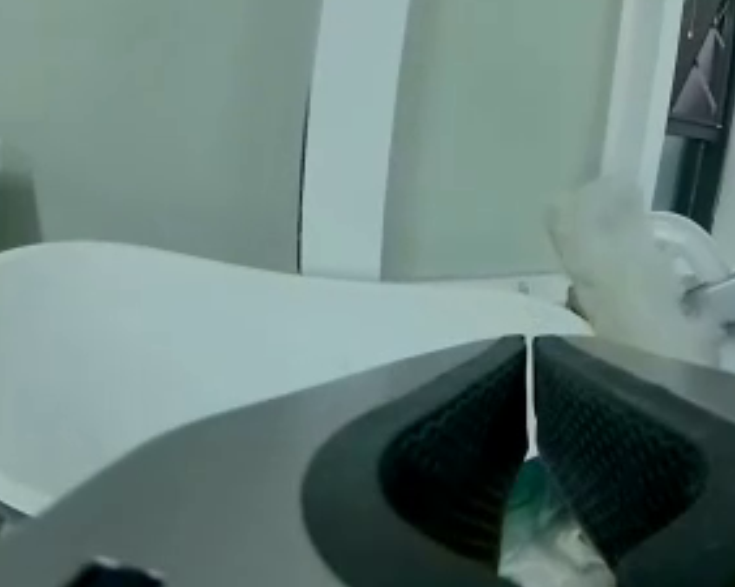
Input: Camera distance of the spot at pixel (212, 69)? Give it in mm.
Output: 937 mm.
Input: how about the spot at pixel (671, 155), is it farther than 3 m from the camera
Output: No.
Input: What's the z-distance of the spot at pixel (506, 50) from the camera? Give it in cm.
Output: 95.5 cm.
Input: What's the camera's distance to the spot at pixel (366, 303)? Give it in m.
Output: 1.096 m.
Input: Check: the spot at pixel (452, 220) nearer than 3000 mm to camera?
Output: Yes.
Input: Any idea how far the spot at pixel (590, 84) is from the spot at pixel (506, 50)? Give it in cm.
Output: 33.9 cm.
